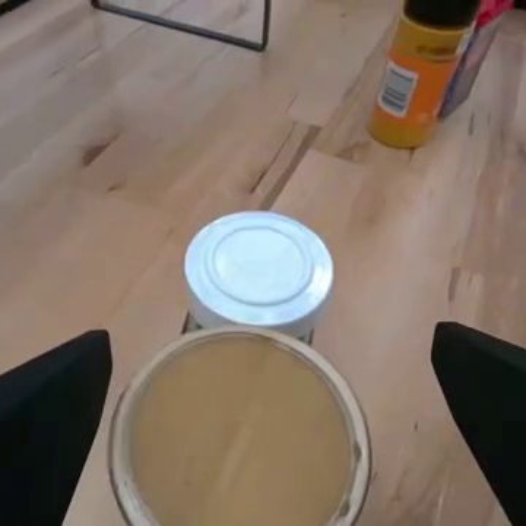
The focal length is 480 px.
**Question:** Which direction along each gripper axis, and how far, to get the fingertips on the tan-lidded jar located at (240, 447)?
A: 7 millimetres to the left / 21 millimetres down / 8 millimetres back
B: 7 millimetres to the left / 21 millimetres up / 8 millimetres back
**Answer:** A: 7 millimetres to the left / 21 millimetres down / 8 millimetres back

